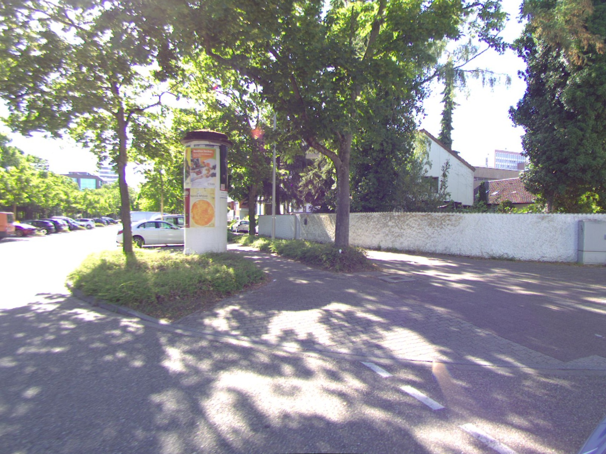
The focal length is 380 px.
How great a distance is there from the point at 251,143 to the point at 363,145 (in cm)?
542

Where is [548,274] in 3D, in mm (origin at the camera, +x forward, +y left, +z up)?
(9458, -6373, -1189)

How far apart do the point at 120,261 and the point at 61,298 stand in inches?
73.5

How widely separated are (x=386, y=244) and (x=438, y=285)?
25.0 feet

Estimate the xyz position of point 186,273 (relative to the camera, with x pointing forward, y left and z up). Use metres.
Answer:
(7.20, 2.18, -0.84)

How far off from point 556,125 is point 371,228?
778cm

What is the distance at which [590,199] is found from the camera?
14923mm

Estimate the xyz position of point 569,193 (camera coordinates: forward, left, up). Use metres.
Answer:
(14.26, -10.49, 1.28)

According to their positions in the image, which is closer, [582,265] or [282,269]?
[282,269]

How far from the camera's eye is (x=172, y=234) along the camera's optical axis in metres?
20.9

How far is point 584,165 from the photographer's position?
12219mm

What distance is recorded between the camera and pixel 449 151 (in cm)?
3011

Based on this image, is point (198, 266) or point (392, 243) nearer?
point (198, 266)

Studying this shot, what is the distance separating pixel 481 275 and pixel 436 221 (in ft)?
17.0

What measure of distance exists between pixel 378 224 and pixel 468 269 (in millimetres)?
5948

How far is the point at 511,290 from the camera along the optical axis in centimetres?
747

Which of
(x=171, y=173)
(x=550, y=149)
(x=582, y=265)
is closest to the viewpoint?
(x=582, y=265)

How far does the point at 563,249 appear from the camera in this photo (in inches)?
480

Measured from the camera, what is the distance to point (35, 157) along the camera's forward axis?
234ft

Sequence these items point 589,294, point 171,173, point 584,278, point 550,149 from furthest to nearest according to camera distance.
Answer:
point 171,173
point 550,149
point 584,278
point 589,294

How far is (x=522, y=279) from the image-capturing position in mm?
8587

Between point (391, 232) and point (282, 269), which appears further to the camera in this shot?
point (391, 232)

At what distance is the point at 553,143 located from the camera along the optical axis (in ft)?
42.1
